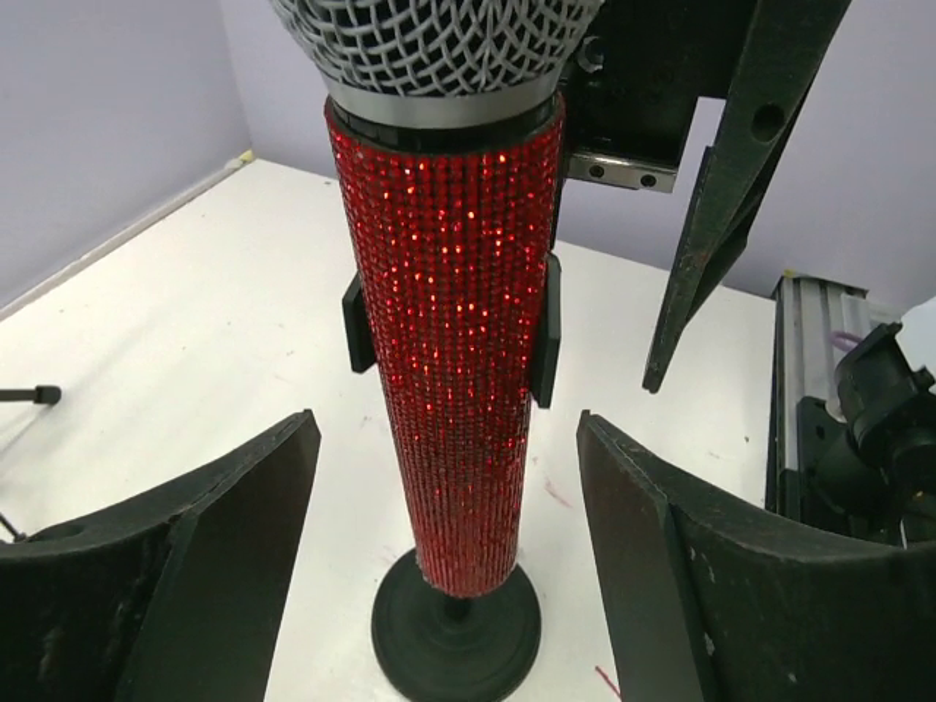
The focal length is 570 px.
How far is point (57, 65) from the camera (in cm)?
55.7
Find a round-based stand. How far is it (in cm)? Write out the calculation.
Location: (446, 650)
Edges: (372, 619), (537, 646)
Span in the image = √((537 - 372)² + (646 - 619)²) = 167 px
Real span ≈ 10.7 cm
Distance from the camera = focal length × real span / span in the image = 570 × 10.7 / 167 = 36.5 cm
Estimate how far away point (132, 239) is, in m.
0.656
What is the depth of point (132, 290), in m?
0.592
